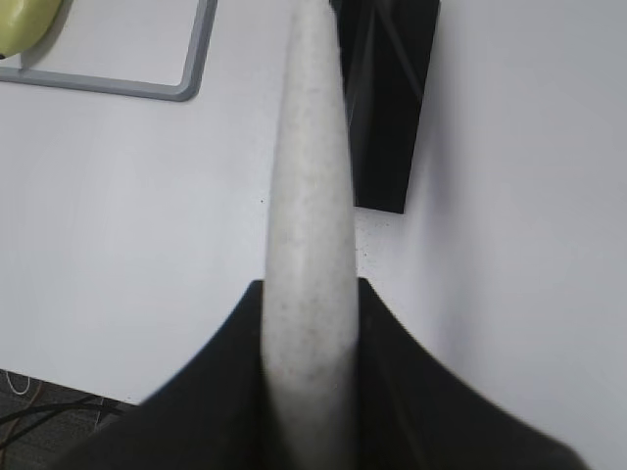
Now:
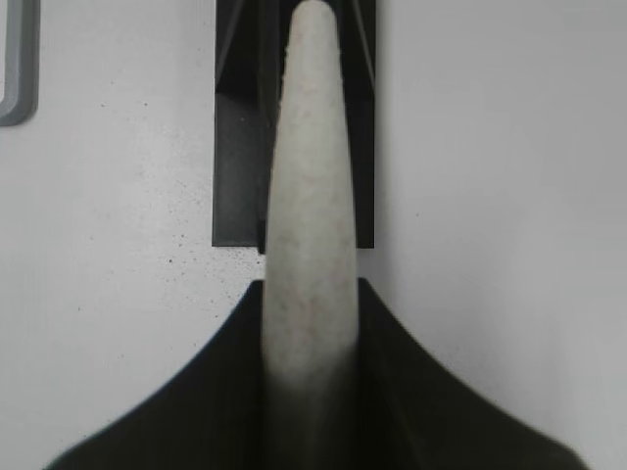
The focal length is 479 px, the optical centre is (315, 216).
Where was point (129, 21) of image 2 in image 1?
[264, 42]
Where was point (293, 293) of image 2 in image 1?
moved
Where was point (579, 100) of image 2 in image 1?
[584, 123]
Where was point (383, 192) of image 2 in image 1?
[417, 174]
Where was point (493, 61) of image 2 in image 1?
[517, 88]
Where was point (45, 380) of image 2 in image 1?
[171, 265]
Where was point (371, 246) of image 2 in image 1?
[402, 210]
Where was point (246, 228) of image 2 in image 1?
hidden
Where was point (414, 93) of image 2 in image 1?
[452, 106]
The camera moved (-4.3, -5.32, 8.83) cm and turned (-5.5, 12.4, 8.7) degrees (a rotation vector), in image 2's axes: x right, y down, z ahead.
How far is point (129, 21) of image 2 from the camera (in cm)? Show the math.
Match in image 1: (264, 42)
Lens distortion: small
Without the rotation = (264, 42) rotated by (5.5, -12.4, -8.7) degrees = (118, -4)
Disparity in y = -4 − 21 = -25 px
Pixels from centre = -4 − 216 = -220 px
Depth = (focal length × move down − pixels from centre × move ahead) / disparity = (479 × (-5.32) − (-220) × 8.83) / (-25) = (-2548.28 − (-1942.6)) / (-25) = -605.68 / (-25) = 24.2 cm
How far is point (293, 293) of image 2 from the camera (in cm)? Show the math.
Match in image 1: it moved, so can't triangulate
Depth by eye ≈ 9.2 cm
